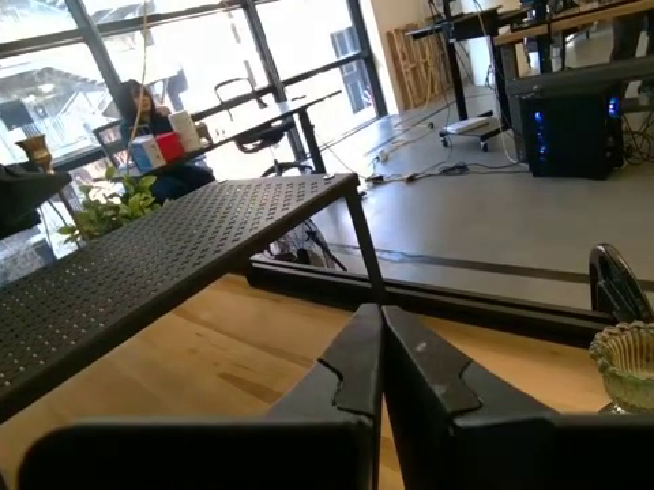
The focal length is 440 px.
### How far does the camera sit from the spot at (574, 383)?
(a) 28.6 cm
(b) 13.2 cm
(a)

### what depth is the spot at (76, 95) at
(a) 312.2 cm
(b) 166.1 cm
(a)

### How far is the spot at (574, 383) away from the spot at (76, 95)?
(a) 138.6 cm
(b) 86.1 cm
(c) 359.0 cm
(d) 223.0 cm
(c)

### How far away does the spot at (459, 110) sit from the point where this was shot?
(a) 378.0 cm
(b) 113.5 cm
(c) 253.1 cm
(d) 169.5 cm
(a)

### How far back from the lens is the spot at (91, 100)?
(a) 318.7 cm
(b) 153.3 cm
(a)

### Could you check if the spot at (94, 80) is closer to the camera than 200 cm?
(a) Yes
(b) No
(b)

